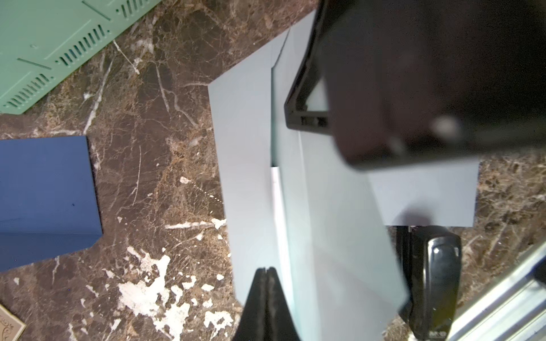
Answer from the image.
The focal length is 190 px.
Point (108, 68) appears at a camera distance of 19.9 cm.
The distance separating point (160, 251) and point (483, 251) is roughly 33.3 cm.
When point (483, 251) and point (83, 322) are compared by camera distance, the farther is point (83, 322).
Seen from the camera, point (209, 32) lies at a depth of 18.3 cm.
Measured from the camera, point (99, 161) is 21.7 cm away.
